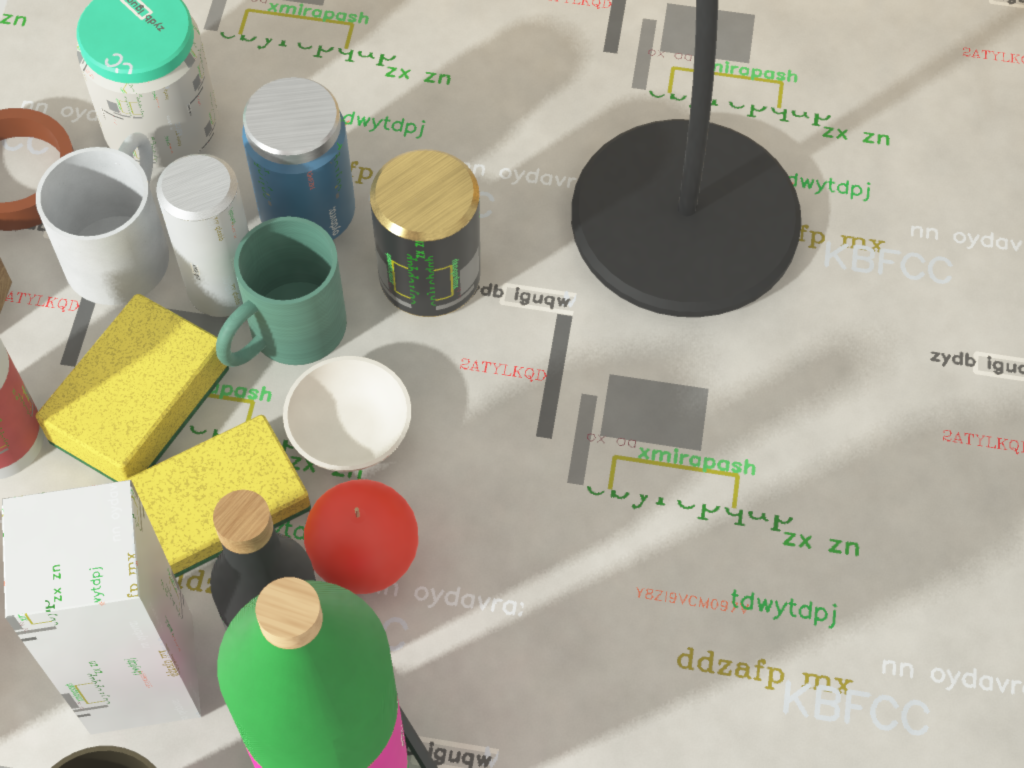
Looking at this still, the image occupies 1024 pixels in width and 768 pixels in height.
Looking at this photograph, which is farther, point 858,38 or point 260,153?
point 858,38

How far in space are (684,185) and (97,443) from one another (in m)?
0.447

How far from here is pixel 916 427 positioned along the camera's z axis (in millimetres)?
1199

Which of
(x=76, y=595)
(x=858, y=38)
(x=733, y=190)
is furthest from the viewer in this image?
(x=858, y=38)

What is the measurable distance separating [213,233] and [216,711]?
31.2 cm

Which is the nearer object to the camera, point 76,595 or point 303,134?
point 76,595

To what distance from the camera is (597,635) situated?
112.6cm

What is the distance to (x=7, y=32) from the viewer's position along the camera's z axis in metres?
1.353

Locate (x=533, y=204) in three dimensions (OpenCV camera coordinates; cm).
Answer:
(1.6, -13.4, 128.3)

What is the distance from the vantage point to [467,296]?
123.1 cm

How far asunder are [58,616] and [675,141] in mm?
607

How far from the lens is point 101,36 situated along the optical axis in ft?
3.956

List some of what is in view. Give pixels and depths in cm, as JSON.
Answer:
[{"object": "sponge", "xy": [208, 477], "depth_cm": 114.8}]

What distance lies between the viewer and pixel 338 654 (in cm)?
83.5

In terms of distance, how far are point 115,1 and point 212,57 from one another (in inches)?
5.24

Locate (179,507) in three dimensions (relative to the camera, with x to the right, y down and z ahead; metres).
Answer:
(-0.220, 0.082, 1.138)

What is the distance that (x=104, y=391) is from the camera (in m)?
1.160

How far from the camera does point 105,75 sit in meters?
1.201
